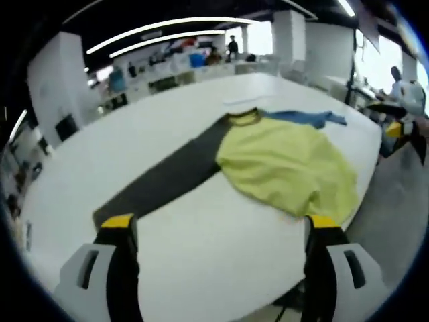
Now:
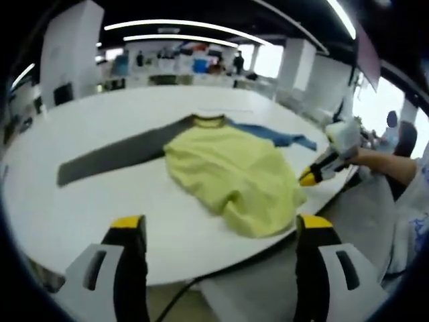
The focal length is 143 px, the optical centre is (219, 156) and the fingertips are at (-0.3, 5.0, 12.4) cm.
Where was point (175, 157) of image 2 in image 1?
[236, 169]
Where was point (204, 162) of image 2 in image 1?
[270, 167]
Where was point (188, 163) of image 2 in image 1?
[253, 172]
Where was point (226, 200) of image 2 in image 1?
[307, 202]
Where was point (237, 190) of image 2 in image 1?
[316, 190]
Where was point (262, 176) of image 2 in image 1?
[321, 166]
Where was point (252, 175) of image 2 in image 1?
[315, 168]
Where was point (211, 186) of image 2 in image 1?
[288, 192]
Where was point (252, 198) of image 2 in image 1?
[324, 192]
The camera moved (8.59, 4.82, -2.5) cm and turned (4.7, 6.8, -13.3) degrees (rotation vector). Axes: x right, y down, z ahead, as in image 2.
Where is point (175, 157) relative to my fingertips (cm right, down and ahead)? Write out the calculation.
Match in image 1: (236, 169)
Lens distortion: small
Corrected for the turn = (236, 169) rotated by (-4.7, -6.8, 13.3) degrees = (214, 182)
Disparity in x = 214 - 175 = 39 px
Pixels from centre = 214 - 219 = -5 px
Depth = (focal length × move right - pixels from centre × move ahead) / disparity = (143 × 8.59 - (-5) × (-2.5)) / 39 = (1228.37 - 12.5) / 39 = 1215.87 / 39 = 31.2 cm
Right of the camera ≈ -9.9 cm
Down from the camera ≈ 0.2 cm
Offset = (right, down, depth) - fingertips = (-9.9, 0.2, 31.2) - (-0.3, 5.0, 12.4) = (-9.6, -4.8, 18.8) cm
Is that point where the fingertips would close? no
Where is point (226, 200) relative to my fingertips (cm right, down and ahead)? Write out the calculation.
Match in image 1: (307, 202)
Lens distortion: too large to triangulate
Depth by eye ≈ 22.4 cm
Right of the camera = (x - centre x) × depth / focal length = (226 - 219) × 22.4 / 143 = 1.1 cm
Down from the camera = (y - centre y) × depth / focal length = (200 - 156) × 22.4 / 143 = 6.9 cm
Offset = (right, down, depth) - fingertips = (1.1, 6.9, 22.4) - (-0.3, 5.0, 12.4) = (1.4, 1.9, 10.0) cm
Is that point where the fingertips would close? no
